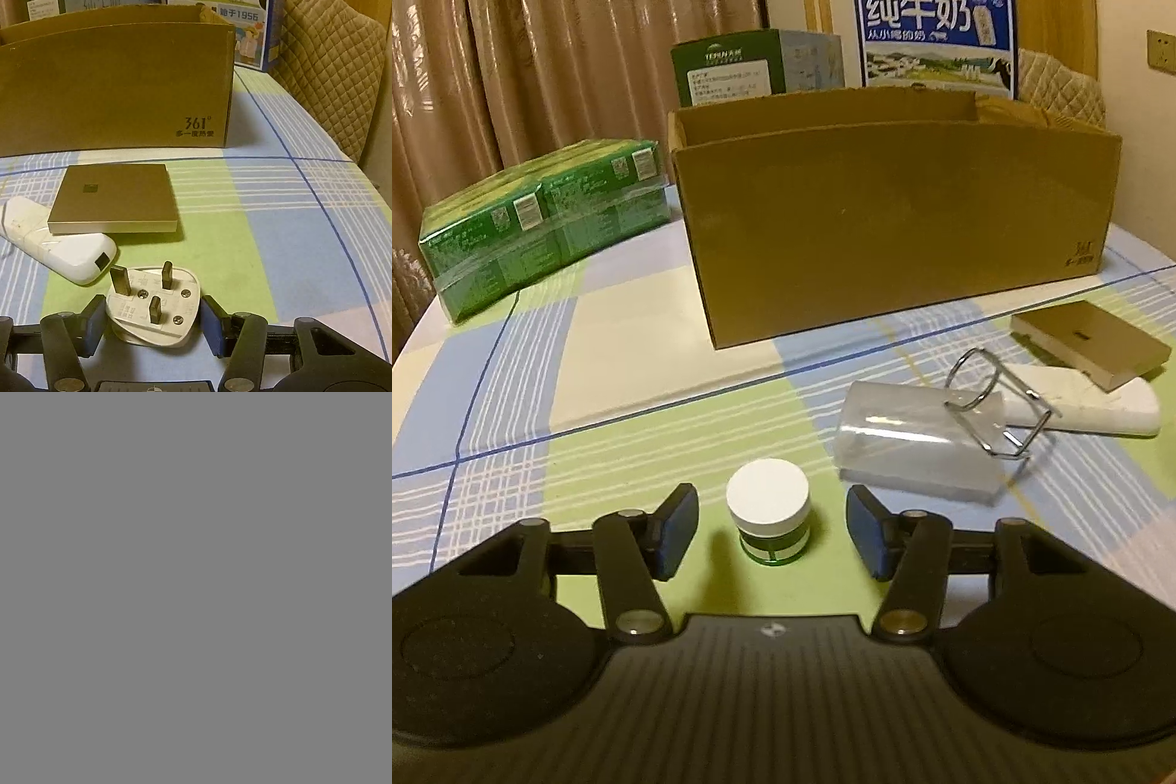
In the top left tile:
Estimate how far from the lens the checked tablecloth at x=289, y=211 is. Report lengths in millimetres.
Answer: 219 mm
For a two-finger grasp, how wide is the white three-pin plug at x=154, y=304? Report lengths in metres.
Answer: 0.04 m
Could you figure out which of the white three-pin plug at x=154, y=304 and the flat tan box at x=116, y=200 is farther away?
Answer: The flat tan box
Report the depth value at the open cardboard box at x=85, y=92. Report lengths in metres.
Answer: 0.24 m
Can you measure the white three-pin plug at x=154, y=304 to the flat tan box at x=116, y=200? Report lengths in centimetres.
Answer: 11 cm
